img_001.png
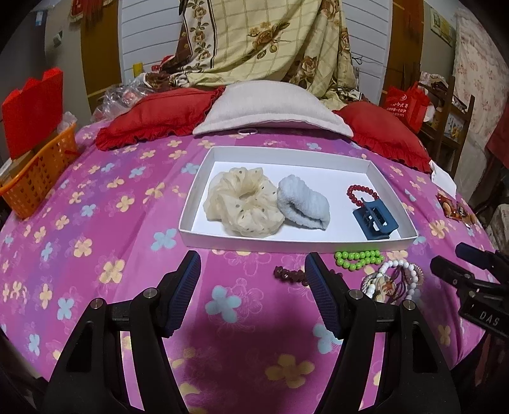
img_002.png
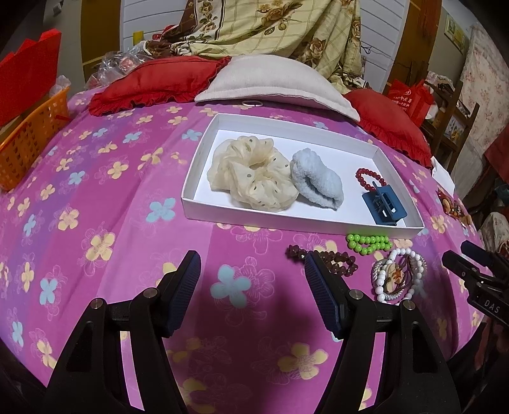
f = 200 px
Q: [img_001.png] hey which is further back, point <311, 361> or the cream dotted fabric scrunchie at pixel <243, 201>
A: cream dotted fabric scrunchie at pixel <243, 201>
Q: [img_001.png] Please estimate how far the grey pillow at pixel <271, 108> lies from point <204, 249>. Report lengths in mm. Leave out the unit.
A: 388
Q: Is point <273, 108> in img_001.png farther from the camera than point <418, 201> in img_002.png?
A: Yes
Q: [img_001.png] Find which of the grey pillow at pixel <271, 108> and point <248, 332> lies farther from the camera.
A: grey pillow at pixel <271, 108>
